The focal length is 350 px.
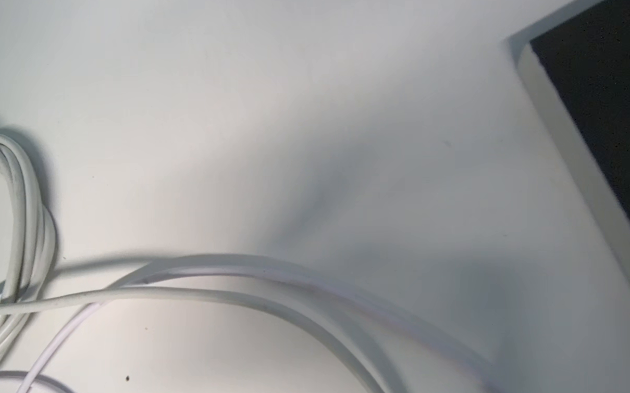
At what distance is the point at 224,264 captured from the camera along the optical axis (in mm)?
146

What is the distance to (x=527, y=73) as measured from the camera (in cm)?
12.7

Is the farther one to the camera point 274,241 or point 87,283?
point 87,283

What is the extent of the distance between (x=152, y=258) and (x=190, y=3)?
11.7cm

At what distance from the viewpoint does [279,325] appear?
134 mm

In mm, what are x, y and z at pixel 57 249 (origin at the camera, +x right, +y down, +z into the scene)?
(-140, 27, 175)

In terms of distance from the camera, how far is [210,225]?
0.15 meters

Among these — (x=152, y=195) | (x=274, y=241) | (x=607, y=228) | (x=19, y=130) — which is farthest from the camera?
(x=19, y=130)

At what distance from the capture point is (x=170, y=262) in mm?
154

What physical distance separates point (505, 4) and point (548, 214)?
0.07m

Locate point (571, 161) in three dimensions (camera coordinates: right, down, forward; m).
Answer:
(0.077, -0.009, 0.119)

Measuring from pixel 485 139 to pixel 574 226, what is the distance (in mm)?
36

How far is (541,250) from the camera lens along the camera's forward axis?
0.12m

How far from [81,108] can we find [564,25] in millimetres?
213

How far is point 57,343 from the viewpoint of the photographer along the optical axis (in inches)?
6.37

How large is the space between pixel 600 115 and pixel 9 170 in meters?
0.26

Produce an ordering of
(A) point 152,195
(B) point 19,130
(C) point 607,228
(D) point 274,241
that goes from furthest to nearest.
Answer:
1. (B) point 19,130
2. (A) point 152,195
3. (D) point 274,241
4. (C) point 607,228

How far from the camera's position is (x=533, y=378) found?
0.11 meters

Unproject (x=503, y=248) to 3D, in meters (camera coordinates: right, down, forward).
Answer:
(0.060, 0.017, 0.120)

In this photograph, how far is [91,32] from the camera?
196 mm

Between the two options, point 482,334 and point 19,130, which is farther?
point 19,130

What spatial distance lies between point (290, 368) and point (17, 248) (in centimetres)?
15.5

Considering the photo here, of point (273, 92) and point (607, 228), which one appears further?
point (273, 92)
